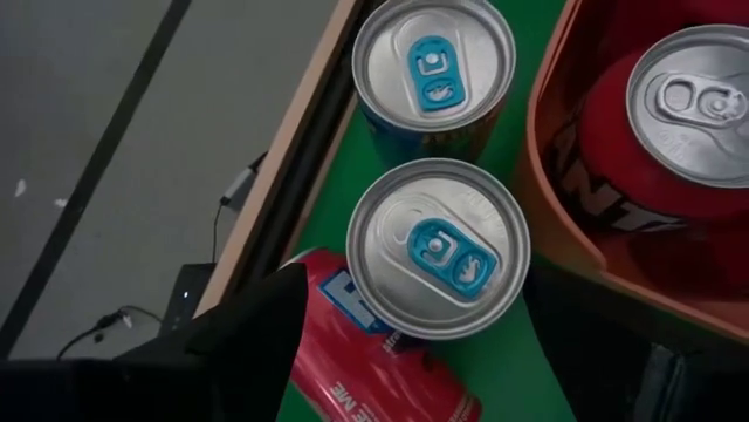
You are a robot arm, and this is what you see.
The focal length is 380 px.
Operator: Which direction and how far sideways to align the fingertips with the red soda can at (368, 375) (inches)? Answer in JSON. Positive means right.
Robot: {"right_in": -0.6}
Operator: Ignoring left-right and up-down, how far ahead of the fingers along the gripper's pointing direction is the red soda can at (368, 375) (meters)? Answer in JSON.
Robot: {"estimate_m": 0.036}
